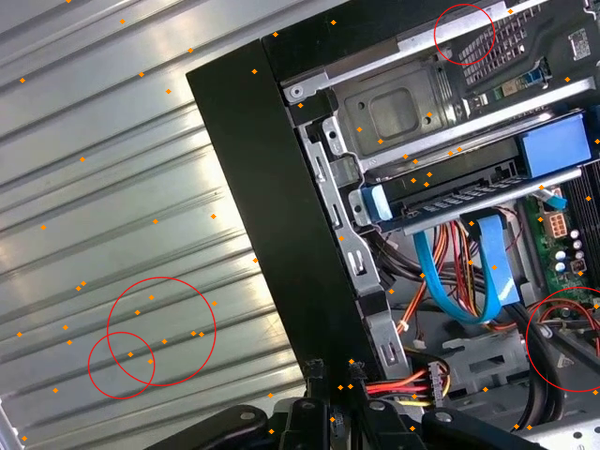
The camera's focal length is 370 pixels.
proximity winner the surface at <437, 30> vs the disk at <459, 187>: the surface at <437, 30>
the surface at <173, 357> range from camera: 37.9 cm
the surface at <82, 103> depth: 34.3 cm
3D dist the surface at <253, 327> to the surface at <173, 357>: 9.1 cm
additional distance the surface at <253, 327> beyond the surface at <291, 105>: 20.6 cm
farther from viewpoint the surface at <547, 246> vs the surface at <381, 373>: the surface at <547, 246>
